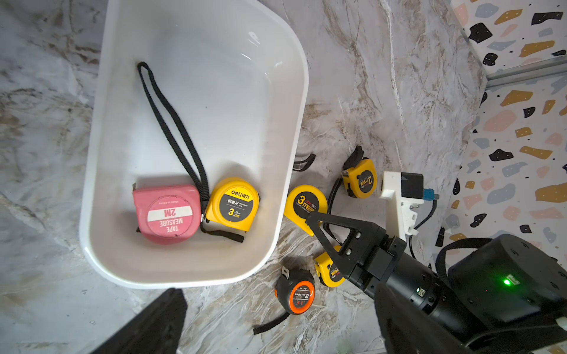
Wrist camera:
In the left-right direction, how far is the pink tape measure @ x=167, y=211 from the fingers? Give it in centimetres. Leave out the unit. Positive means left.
+11.5
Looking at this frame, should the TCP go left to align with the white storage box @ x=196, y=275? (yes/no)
Yes.
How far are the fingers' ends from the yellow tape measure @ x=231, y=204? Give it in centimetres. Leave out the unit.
14.7
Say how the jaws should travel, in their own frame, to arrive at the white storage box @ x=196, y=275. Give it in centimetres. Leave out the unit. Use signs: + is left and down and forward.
(+8.4, +7.9, +7.7)
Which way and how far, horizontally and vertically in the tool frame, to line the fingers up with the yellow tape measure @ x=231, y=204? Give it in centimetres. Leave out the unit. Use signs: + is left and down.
(+5.5, +3.4)
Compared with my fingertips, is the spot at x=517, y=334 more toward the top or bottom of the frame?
Bottom.
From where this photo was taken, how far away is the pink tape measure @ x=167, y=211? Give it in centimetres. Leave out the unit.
20.3
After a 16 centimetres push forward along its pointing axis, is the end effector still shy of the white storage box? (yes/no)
No.
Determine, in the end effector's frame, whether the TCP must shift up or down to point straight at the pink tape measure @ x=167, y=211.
down
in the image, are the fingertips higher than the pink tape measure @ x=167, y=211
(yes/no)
No.
